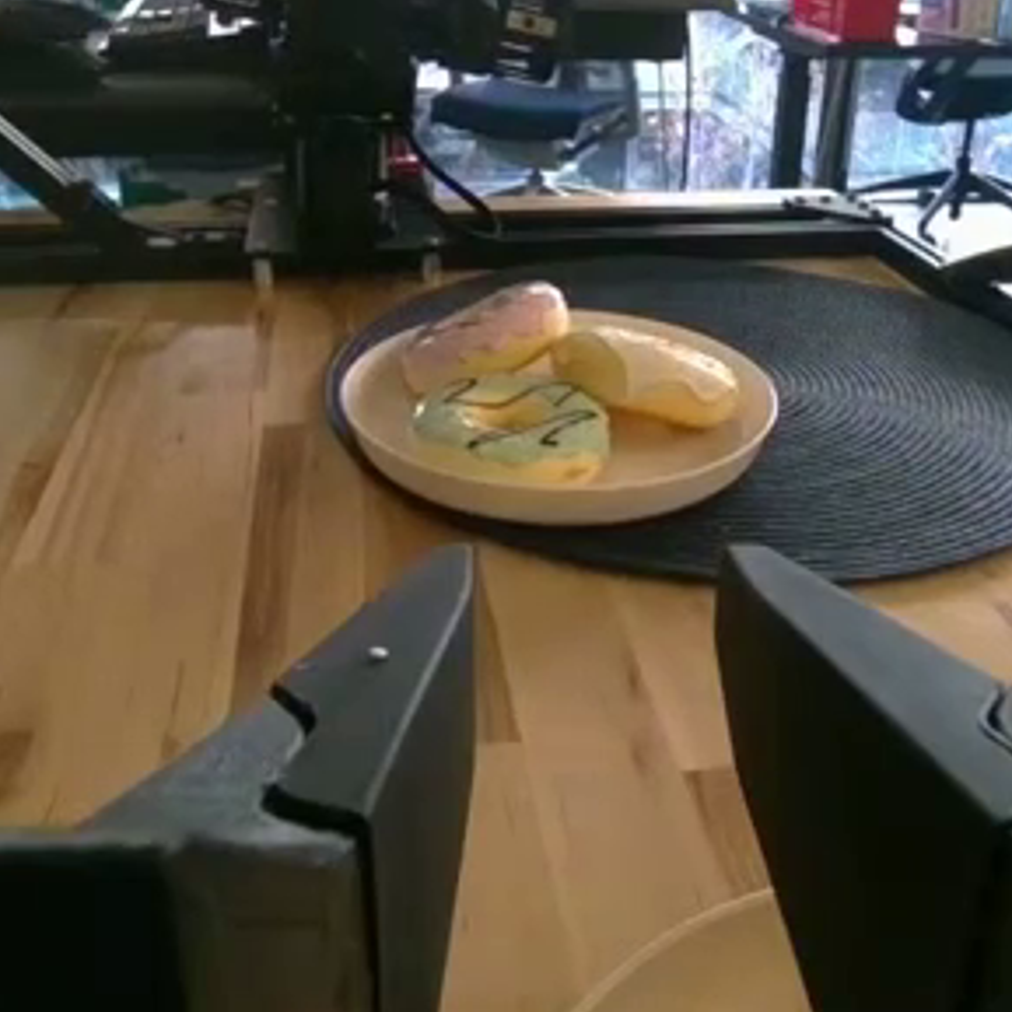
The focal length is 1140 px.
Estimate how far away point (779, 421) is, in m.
0.541
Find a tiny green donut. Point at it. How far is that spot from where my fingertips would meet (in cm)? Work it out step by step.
Where the fingertips would meet: at (619, 587), depth ≈ 10.9 cm
Tiny green donut: at (506, 425), depth ≈ 46.6 cm
Forward = object depth - fingertip depth = 46.6 - 10.9 = 35.7 cm
Right of the fingertips ≈ -1.2 cm
Down from the fingertips ≈ -0.6 cm
Total distance = √(forward² + right² + down²) = √(35.7² + (-1.2)² + (-0.6)²) = 35.7 cm
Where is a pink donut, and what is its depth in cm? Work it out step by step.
Position in the image: (491, 337)
Opposite edges: (406, 380), (563, 302)
Apparent size = √((563 - 406)² + (380 - 302)²) = 175 px
True size ≈ 7.9 cm
Distance from the camera = focal length × true size / apparent size = 1140 × 7.9 / 175 = 51.5 cm
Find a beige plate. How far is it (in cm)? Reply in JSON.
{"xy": [677, 463], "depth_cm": 47.2}
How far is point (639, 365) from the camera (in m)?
0.489
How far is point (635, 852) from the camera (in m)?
0.302
